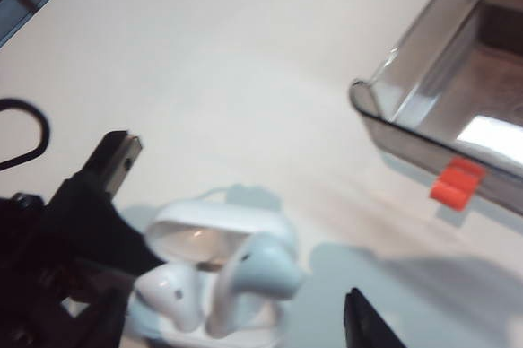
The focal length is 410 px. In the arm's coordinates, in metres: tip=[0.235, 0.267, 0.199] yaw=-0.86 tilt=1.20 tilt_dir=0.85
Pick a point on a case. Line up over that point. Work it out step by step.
Case: at (208, 326)
Going straight down, the gripper lands at: (243, 307)
Offset right in the picture ≈ -0.011 m
Offset up in the picture ≈ -0.004 m
Picture right, in the arm's axes = (cos(yaw), sin(yaw)) = (cos(-0.86), sin(-0.86)) = (0.652, -0.758)
Picture up, in the arm's axes = (-sin(yaw), cos(yaw)) = (0.758, 0.652)
Move = offset right × picture right + offset up × picture up = -0.011 × (0.652, -0.758) + (-0.004) × (0.758, 0.652) = (-0.010, 0.006) m
Target = tip + move = (0.235, 0.267) + (-0.010, 0.006) = (0.225, 0.273) m
Distance to move = √((-0.010)² + 0.006²) = 0.012 m
Lined up already (within 0.02 m)? 0.012 < 0.02, so yes
